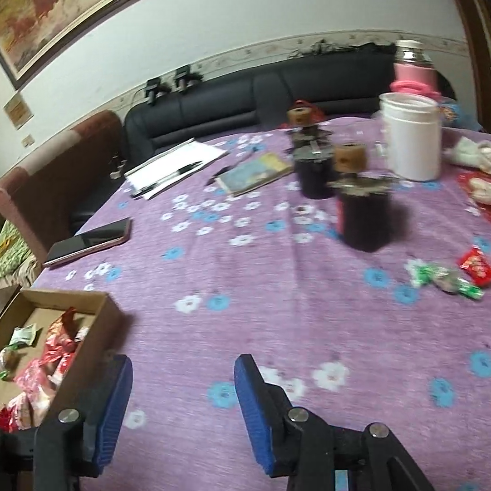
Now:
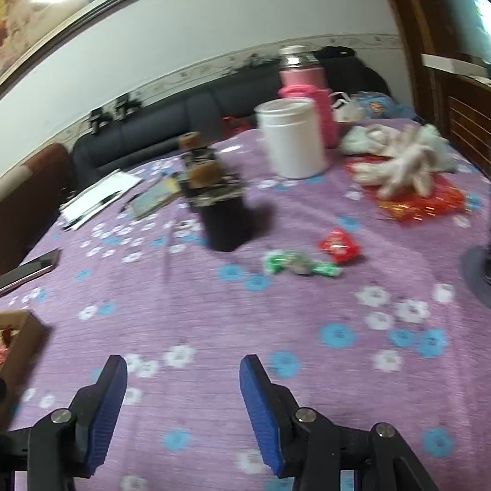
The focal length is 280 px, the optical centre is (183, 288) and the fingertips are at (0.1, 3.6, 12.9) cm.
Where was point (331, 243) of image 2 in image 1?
[471, 263]
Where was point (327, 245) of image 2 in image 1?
[468, 264]
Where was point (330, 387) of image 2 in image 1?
[477, 417]
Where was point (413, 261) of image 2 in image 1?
out of view
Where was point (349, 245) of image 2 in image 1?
[487, 268]
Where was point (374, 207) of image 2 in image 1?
out of view
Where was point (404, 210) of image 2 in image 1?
out of view
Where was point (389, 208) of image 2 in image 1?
out of view
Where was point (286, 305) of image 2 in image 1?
[437, 325]
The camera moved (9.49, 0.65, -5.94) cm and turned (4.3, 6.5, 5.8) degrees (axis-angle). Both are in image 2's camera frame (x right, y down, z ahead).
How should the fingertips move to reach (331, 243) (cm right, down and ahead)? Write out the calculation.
In image 1: (471, 263)
Lens distortion: too large to triangulate
Depth ≈ 23.5 cm
Right of the camera ≈ 13.9 cm
Down from the camera ≈ -4.2 cm
From the fingertips = (right, down, depth) - fingertips = (13.9, -4.2, 23.5) - (0.1, 3.6, 12.9) = (13.8, -7.8, 10.6) cm
Between the fingers? no
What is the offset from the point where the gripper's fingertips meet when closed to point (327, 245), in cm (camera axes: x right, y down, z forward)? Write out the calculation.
In image 1: (468, 264)
Lens distortion: too large to triangulate
Depth ≈ 23.8 cm
Right of the camera ≈ 13.6 cm
Down from the camera ≈ -4.0 cm
From the fingertips = (right, down, depth) - fingertips = (13.6, -4.0, 23.8) - (0.1, 3.6, 12.9) = (13.5, -7.6, 10.9) cm
Between the fingers? no
